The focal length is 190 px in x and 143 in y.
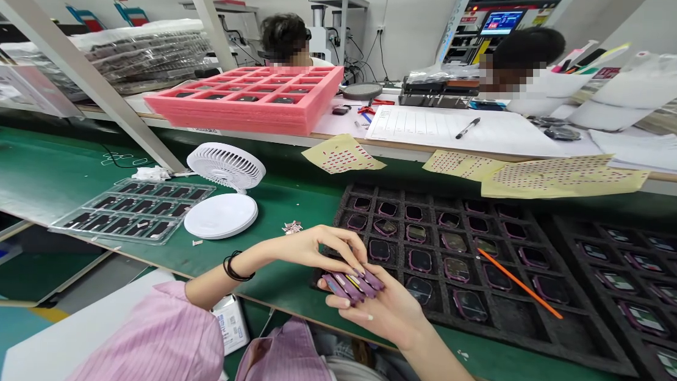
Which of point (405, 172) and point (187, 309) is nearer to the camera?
point (187, 309)

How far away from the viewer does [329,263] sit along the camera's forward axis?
243mm

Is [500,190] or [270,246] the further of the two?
[500,190]

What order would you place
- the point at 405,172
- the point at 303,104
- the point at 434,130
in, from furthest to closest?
the point at 405,172
the point at 434,130
the point at 303,104

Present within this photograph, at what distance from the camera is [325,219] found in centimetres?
51.7

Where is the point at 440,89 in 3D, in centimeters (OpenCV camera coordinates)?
(23.9, -31.5, 45.9)

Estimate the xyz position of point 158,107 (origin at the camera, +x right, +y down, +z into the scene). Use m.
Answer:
(-0.342, -0.208, 0.334)

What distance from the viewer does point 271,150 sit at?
39.07 inches

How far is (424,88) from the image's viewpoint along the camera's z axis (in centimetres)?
46.4

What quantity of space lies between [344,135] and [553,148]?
13.36 inches

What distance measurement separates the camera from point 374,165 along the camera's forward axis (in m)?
0.43

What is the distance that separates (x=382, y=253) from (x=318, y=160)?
0.952ft

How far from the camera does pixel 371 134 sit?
1.180 feet

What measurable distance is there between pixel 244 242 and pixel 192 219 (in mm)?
149

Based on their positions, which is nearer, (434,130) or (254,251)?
(254,251)

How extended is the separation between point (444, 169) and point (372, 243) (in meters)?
0.24

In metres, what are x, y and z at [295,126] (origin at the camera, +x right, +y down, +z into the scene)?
(-0.077, -0.152, 0.335)

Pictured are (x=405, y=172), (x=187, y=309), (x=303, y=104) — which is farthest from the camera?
(x=405, y=172)

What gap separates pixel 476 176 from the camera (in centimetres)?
38.1

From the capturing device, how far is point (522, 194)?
15.78 inches

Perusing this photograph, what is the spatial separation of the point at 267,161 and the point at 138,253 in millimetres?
763

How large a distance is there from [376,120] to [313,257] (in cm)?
36.4

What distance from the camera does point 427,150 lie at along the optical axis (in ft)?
1.16
